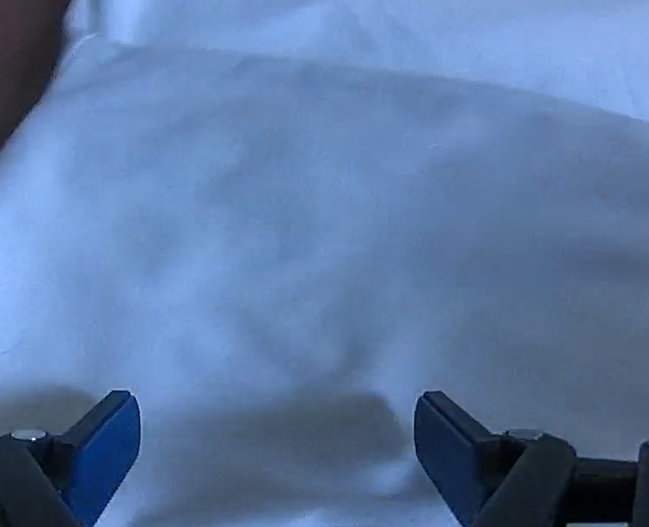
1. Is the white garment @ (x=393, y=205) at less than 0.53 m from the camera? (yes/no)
Yes
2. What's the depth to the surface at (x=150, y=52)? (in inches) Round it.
About 10 in from the camera.
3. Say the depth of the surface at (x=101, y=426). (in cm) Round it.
Looks like 12 cm.
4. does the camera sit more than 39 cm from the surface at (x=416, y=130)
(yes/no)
No
